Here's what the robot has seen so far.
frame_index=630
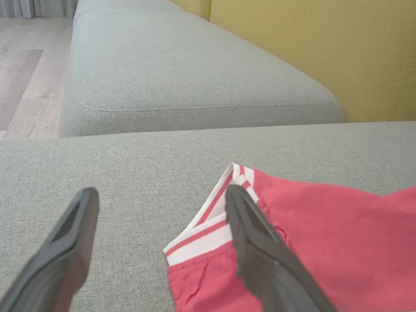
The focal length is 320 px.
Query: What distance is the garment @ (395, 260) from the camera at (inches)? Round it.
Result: 8in
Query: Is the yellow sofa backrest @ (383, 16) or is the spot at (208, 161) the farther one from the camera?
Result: The yellow sofa backrest @ (383, 16)
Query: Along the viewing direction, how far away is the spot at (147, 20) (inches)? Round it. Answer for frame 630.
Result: 44in
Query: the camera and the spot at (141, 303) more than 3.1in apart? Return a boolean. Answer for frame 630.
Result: True
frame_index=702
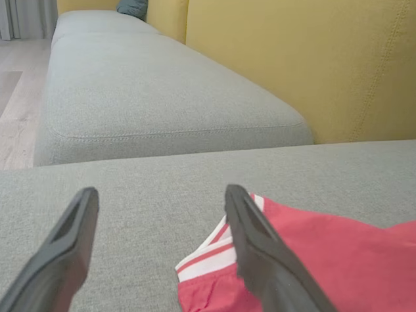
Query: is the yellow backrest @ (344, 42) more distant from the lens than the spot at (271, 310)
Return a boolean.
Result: True
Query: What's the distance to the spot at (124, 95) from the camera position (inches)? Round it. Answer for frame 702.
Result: 25in
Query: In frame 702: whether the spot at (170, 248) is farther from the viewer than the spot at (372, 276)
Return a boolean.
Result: True
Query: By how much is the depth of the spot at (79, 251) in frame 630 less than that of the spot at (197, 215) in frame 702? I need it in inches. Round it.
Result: 9in
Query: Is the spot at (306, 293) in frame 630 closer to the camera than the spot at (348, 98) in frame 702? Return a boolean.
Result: True
